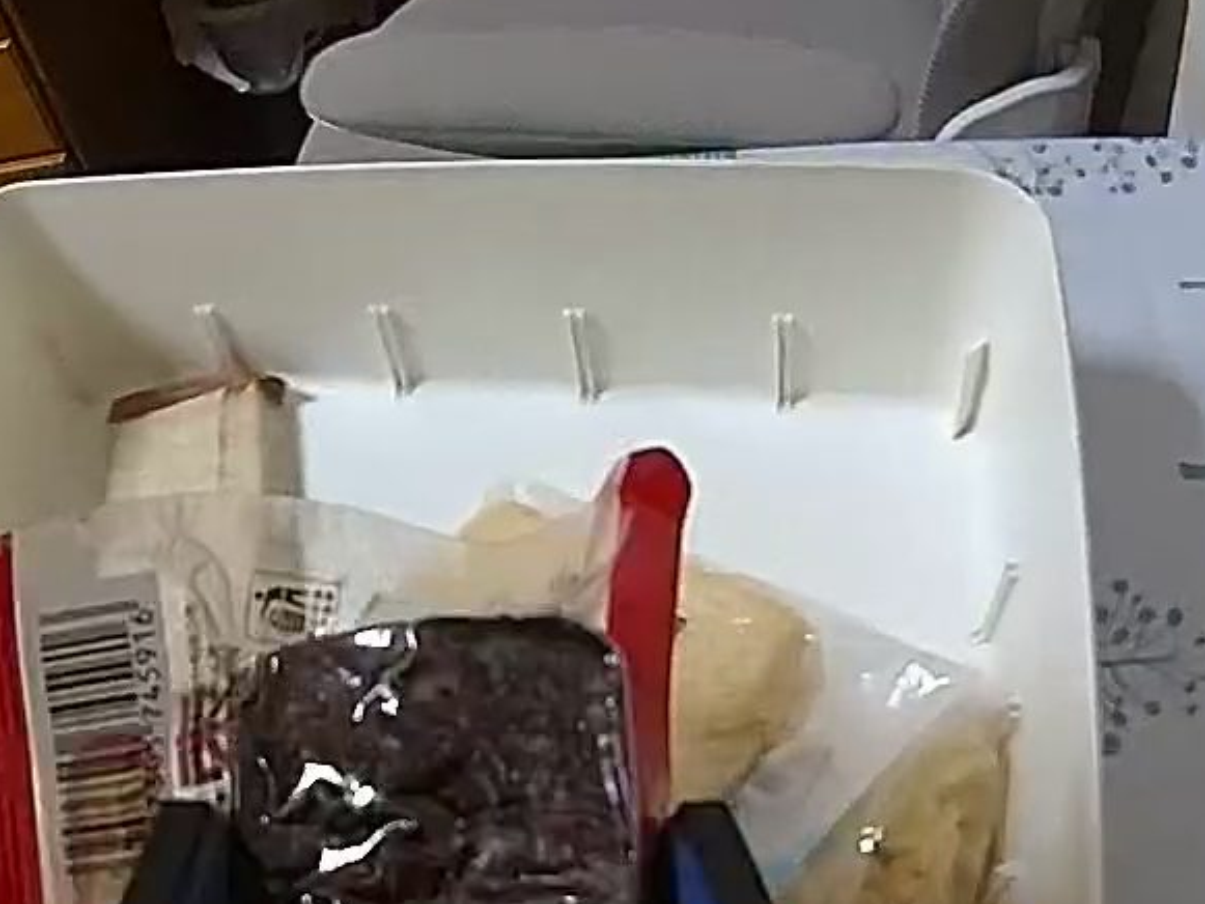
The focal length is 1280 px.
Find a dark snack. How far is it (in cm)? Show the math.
Location: (432, 793)
Edge pixels: (240, 820), (634, 805)
Size in pixels = √((634 - 240)² + (820 - 805)²) = 394 px
Real size ≈ 3.7 cm
Distance from the camera = focal length × real size / size in pixels = 1280 × 3.7 / 394 = 12.0 cm
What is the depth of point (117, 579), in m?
0.144
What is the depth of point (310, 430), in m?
0.394
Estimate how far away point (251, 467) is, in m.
0.376
